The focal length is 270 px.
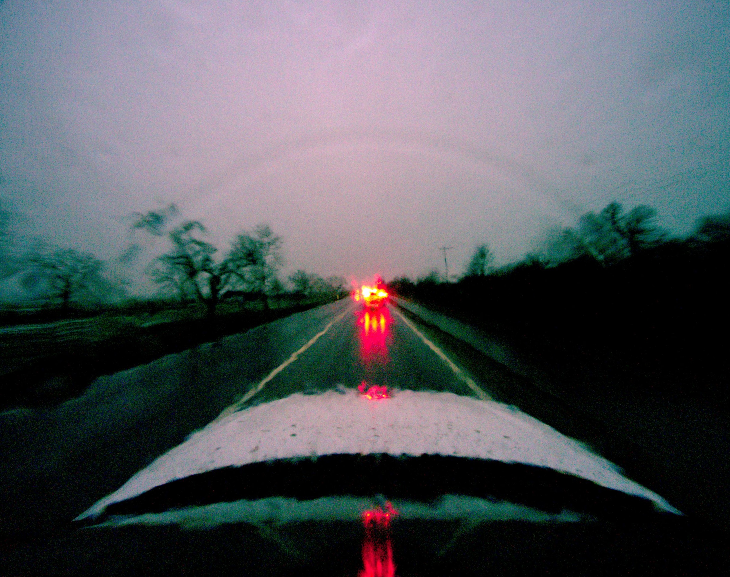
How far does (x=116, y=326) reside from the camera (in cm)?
2338

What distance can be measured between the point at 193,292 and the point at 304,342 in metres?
21.5

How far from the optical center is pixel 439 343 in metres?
7.61

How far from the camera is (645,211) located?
49.2 metres

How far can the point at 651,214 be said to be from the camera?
48.9 metres

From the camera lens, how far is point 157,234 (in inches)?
941

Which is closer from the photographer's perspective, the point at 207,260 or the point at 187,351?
the point at 187,351

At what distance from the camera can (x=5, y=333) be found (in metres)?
21.9

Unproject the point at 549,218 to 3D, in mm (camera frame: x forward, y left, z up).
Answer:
(9349, -6135, 2312)

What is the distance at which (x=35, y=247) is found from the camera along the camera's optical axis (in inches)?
738

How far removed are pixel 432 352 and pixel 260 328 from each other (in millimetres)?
8870

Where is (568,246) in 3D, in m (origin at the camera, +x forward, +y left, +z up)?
(9.25, -6.72, 1.35)

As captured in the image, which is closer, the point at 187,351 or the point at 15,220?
the point at 187,351

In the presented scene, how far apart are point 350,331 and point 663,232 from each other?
39.4 metres

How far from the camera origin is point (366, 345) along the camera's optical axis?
24.1 ft

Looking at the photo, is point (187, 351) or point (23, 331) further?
point (23, 331)

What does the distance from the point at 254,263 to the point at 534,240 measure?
78.0ft

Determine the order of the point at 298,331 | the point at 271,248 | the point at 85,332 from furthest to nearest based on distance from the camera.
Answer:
1. the point at 271,248
2. the point at 85,332
3. the point at 298,331

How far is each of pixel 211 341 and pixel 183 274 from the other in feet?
58.4

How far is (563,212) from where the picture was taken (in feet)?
31.4

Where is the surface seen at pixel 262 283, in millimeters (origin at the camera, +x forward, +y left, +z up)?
(36923, 14626, 396)

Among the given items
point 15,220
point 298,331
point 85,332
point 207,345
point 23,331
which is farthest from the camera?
point 23,331

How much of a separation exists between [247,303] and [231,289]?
7.29 m
